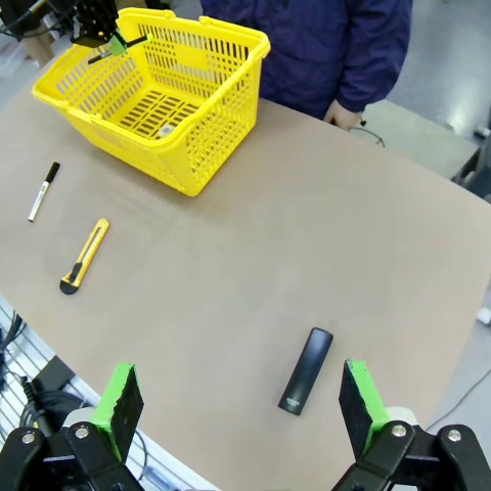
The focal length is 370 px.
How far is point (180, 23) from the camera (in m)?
0.546
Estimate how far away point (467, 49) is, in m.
1.905
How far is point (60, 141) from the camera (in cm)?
73.3
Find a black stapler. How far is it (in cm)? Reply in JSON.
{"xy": [306, 369], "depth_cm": 44.1}
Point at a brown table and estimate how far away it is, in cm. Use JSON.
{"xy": [244, 256], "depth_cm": 56.3}
